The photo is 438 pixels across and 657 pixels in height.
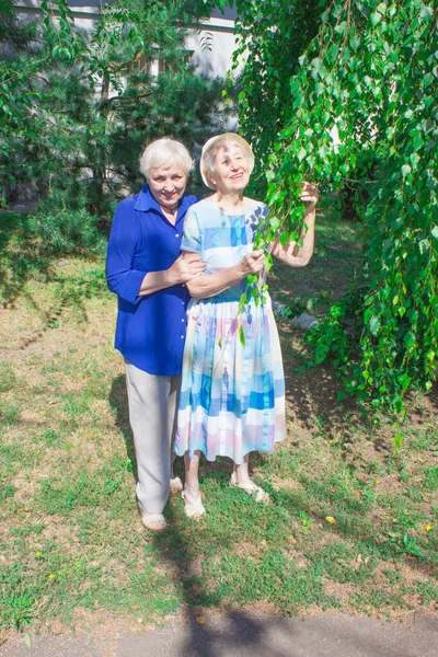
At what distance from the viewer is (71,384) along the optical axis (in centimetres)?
475

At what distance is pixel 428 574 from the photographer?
9.86 feet

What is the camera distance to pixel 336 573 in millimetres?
2982

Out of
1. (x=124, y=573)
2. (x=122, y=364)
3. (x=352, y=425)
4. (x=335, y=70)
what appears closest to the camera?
(x=335, y=70)

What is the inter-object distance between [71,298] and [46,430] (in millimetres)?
2633

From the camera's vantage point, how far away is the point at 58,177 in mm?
7207

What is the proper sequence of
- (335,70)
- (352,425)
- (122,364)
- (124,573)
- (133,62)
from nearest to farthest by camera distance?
(335,70)
(124,573)
(352,425)
(122,364)
(133,62)

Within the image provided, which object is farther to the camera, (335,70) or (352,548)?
(352,548)

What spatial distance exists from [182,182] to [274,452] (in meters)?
1.95

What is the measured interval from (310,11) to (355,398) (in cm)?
260

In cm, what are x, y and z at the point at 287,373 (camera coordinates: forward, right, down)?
(496, 55, 36)

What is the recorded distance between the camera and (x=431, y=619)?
2.75 m

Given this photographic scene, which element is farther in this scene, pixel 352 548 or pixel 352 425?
pixel 352 425

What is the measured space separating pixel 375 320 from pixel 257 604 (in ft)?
4.62

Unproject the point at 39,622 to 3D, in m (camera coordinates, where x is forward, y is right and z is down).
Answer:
(2.64, -0.76, 1.25)

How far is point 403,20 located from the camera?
2561 mm

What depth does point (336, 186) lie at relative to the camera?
314cm

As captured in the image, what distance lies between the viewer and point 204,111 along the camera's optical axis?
7.46 meters

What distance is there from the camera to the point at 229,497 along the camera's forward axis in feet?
11.3

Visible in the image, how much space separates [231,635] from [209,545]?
0.55 m

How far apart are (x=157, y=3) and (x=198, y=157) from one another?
293cm

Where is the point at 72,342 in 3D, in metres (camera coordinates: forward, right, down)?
(5.53, -1.30, 0.12)

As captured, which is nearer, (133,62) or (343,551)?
(343,551)
